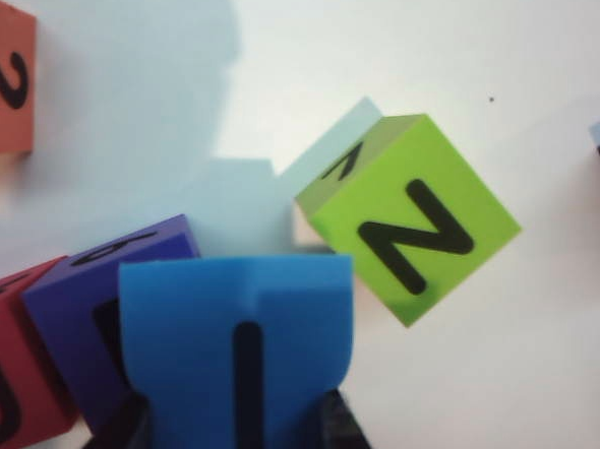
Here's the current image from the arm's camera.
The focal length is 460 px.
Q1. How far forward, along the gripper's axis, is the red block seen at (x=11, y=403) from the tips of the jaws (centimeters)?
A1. Approximately 3.8 cm

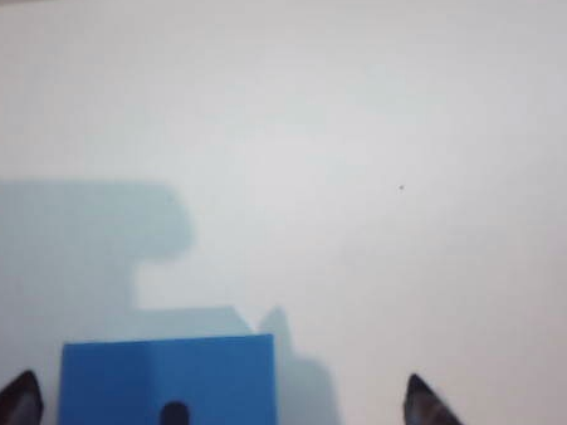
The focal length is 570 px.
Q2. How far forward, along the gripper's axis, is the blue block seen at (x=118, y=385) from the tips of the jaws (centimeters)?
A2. Approximately 2.4 cm

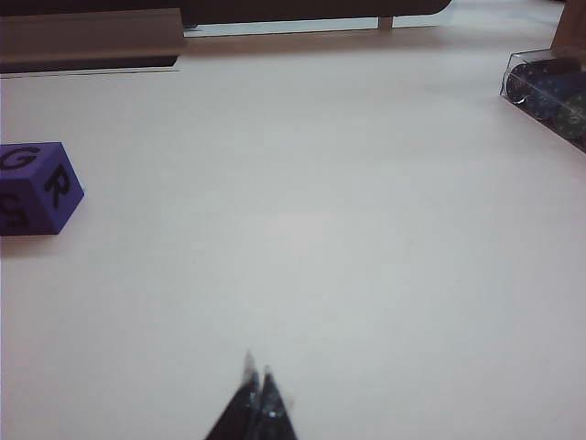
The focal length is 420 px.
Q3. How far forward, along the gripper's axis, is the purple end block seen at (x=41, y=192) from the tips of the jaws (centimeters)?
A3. Approximately 19.4 cm

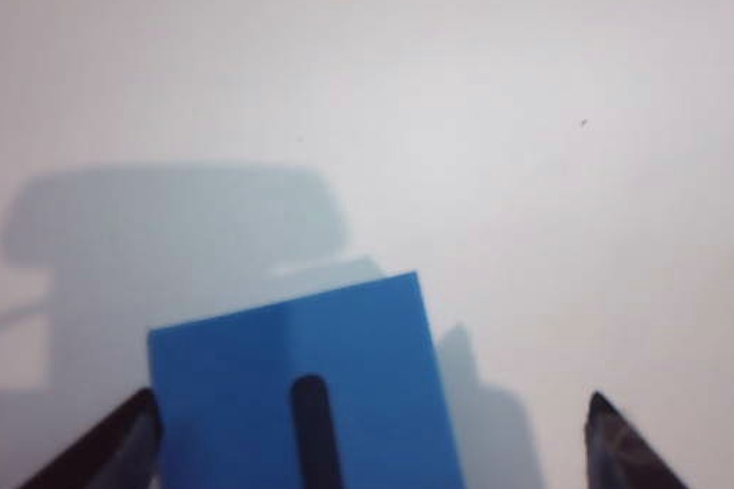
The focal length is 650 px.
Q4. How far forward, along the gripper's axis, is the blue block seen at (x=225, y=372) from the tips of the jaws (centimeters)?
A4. Approximately 1.8 cm

